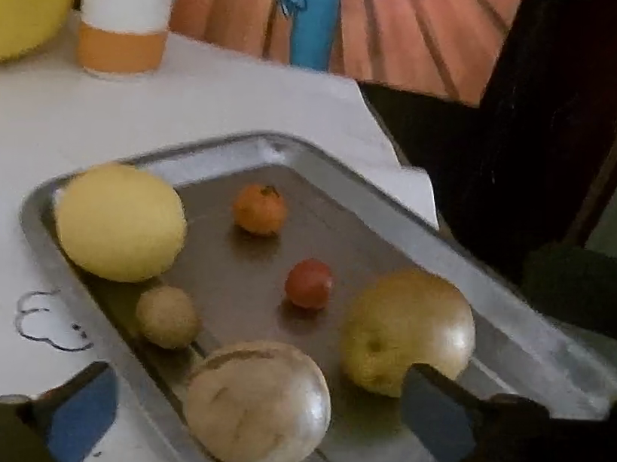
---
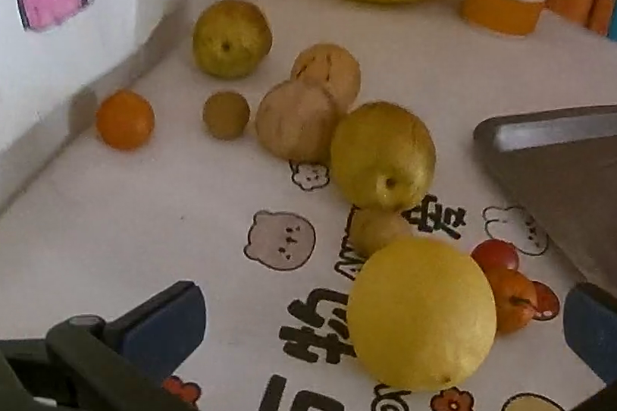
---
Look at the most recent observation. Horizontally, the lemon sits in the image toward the right.
